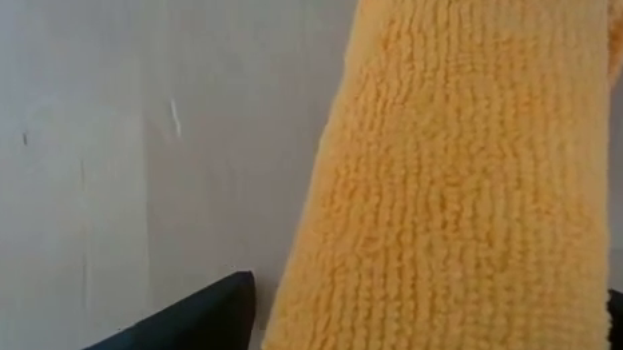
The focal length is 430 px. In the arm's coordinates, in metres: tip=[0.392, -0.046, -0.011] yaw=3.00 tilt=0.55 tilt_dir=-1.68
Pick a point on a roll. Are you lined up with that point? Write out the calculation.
Roll: at (464, 189)
Going straight down, the gripper lands at: (394, 303)
Gap right in the image ≈ 0.008 m
Gap up in the image ≈ 0.018 m
Image right, in the arm's axes = (cos(yaw), sin(yaw)) = (cos(3.00), sin(3.00)) = (-0.990, 0.141)
Image up, in the arm's axes = (-sin(yaw), cos(yaw)) = (-0.141, -0.990)
Move = gap right × image right + gap up × image up = 0.008 × (-0.990, 0.141) + 0.018 × (-0.141, -0.990) = (-0.010, -0.017) m
Target = tip + move = (0.392, -0.046) + (-0.010, -0.017) = (0.382, -0.063) m
Length of the move = √((-0.010)² + (-0.017)²) = 0.01972 m
Lined up (within 0.02 m)? 0.01972 < 0.02, so yes
